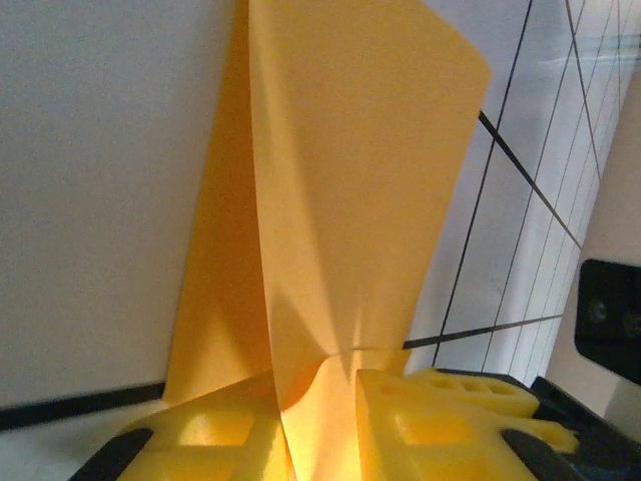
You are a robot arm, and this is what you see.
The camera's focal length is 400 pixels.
Along the approach direction, how far must the gripper still advance to reach the paper at <341, 200>?
(A) 5 centimeters
(B) 3 centimeters
-> (B) 3 centimeters
Gripper needs to face the paper at <341, 200>. What's the shift across and up/down?
(A) 0 centimeters to the right / 4 centimeters down
(B) 0 centimeters to the right / 4 centimeters up
-> (B) 0 centimeters to the right / 4 centimeters up
